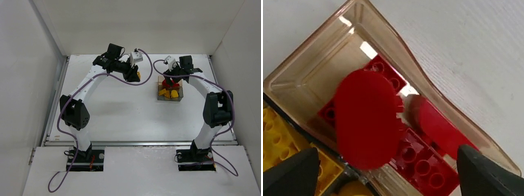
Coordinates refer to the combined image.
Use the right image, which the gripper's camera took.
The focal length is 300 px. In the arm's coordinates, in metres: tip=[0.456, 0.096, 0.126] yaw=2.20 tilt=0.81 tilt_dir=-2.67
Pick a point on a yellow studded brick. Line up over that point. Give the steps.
Yellow studded brick: at (269, 138)
Going straight down, the gripper lands at: (381, 143)
Offset right in the picture: about -0.075 m
Offset up in the picture: about -0.001 m
Picture right, in the arm's axes = (cos(yaw), sin(yaw)) = (cos(2.20), sin(2.20)) = (-0.589, 0.808)
Picture up, in the arm's axes = (-sin(yaw), cos(yaw)) = (-0.808, -0.589)
Move = offset right * picture right + offset up * picture up = -0.075 * (-0.589, 0.808) + (-0.001) * (-0.808, -0.589) = (0.045, -0.060) m
Target = tip + move = (0.456, 0.096) + (0.045, -0.060) = (0.501, 0.036) m
Distance to move = sqrt(0.045^2 + (-0.060)^2) = 0.075 m
Already lined up (within 0.02 m)? 0.075 >= 0.02, so no
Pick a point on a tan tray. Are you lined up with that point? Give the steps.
Tan tray: at (307, 78)
Going straight down, the gripper lands at: (381, 143)
Offset right in the picture: about -0.051 m
Offset up in the picture: about 0.042 m
Picture right, in the arm's axes = (cos(yaw), sin(yaw)) = (cos(2.20), sin(2.20)) = (-0.589, 0.808)
Picture up, in the arm's axes = (-sin(yaw), cos(yaw)) = (-0.808, -0.589)
Move = offset right * picture right + offset up * picture up = -0.051 * (-0.589, 0.808) + 0.042 * (-0.808, -0.589) = (-0.004, -0.066) m
Target = tip + move = (0.456, 0.096) + (-0.004, -0.066) = (0.452, 0.030) m
Distance to move = sqrt((-0.004)^2 + (-0.066)^2) = 0.066 m
Lined up (within 0.02 m)? 0.066 >= 0.02, so no
